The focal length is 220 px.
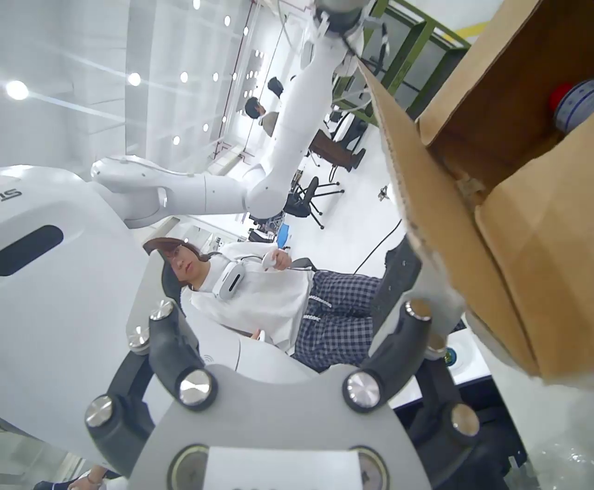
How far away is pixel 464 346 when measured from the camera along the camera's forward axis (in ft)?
1.651

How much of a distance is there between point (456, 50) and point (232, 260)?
1843 mm

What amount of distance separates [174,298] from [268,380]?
10.42 inches

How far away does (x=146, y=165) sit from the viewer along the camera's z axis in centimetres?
41.0

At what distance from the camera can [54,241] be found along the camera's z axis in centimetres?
22.1

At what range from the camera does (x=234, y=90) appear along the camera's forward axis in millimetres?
5561

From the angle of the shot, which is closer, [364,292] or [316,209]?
[364,292]

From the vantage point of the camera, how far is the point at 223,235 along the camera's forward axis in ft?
17.333

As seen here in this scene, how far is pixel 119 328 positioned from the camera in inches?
9.16

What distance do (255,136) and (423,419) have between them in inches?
250.85

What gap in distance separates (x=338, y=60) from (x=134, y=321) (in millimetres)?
415

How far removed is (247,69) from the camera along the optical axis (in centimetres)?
541.7

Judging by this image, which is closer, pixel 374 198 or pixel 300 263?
pixel 300 263

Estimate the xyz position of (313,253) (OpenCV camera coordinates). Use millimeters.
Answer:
(349, 209, 3154)

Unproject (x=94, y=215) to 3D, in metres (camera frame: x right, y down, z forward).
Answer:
(-0.241, -0.028, 0.267)

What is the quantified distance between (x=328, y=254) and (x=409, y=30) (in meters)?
2.054

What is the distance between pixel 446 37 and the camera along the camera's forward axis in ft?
4.097

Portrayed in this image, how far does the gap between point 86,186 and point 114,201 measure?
0.303 feet

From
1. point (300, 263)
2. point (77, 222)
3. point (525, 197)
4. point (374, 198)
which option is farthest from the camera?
point (374, 198)

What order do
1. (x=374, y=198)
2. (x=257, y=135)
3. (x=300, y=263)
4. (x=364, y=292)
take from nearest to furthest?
(x=364, y=292) → (x=300, y=263) → (x=374, y=198) → (x=257, y=135)

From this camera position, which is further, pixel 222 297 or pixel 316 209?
pixel 316 209

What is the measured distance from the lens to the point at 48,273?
0.207 meters

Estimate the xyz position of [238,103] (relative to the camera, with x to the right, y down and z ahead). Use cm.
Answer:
(-132.2, -354.8, 569.7)
